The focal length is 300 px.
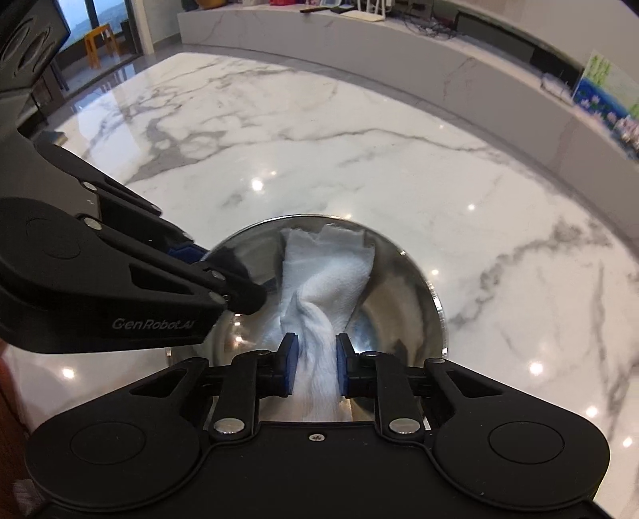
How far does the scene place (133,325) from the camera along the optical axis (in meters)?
0.07

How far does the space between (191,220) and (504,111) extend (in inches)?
49.36

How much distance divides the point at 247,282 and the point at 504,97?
127.3 cm

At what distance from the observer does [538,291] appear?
216mm

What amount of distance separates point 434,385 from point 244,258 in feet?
0.35

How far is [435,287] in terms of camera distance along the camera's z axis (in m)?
0.22

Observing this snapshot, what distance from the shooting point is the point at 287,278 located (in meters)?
0.15

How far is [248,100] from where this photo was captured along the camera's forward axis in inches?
14.13

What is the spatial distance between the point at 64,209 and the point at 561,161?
55.81 inches

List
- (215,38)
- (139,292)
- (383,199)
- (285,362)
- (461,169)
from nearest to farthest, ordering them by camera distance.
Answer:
(139,292) < (285,362) < (383,199) < (461,169) < (215,38)

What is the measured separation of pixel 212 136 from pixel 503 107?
117.1 cm

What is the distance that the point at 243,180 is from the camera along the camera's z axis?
273 millimetres

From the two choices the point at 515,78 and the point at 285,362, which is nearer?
the point at 285,362

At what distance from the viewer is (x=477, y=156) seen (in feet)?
1.01

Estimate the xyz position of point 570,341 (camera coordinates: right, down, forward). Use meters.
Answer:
(0.226, 0.065, 0.190)

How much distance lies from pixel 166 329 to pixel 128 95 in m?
0.57

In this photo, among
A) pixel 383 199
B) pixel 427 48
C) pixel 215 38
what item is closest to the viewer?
pixel 383 199

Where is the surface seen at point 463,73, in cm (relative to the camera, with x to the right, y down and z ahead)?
(59.4, -79.7, 92.0)

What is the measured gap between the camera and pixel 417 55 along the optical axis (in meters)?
0.98

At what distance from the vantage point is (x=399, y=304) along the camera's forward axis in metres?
0.14

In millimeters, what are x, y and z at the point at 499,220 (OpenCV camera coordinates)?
(180, -49, 255)

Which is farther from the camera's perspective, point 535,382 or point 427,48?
point 427,48

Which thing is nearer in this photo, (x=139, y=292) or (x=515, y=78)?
(x=139, y=292)
